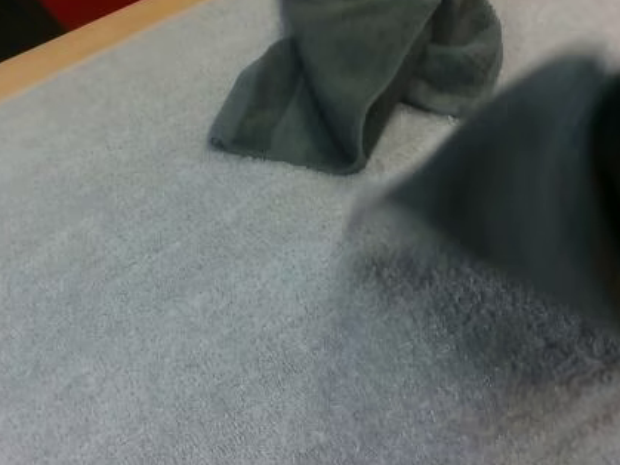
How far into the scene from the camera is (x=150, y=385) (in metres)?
0.471

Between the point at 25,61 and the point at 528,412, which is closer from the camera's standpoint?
the point at 528,412

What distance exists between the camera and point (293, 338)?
1.607 ft

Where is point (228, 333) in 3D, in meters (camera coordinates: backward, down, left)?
(-0.492, 0.056, 0.045)

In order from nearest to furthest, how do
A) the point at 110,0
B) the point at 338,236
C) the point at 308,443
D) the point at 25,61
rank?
the point at 308,443
the point at 338,236
the point at 25,61
the point at 110,0

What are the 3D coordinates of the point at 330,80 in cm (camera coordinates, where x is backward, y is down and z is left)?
(-60.6, -10.1, -1.4)

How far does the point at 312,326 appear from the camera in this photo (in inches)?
19.49

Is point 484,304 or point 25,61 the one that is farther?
point 25,61

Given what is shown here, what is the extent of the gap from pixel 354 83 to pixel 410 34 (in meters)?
0.059

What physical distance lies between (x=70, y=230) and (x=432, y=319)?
0.741ft

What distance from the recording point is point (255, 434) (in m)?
0.450

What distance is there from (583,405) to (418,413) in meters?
0.083

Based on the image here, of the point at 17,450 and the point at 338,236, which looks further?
the point at 338,236

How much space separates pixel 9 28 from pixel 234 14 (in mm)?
432

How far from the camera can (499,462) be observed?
437mm

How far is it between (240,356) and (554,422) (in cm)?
16.5

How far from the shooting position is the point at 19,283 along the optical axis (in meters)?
0.521

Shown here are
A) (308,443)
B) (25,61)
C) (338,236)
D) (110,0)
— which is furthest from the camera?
(110,0)

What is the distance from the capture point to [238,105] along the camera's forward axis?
0.612 m

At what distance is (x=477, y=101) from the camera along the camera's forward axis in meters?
0.618

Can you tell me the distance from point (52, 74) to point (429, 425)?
37.9 cm

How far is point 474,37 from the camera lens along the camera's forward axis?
25.66 inches

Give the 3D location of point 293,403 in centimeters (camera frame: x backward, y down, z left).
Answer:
(-46.1, 8.8, 0.8)
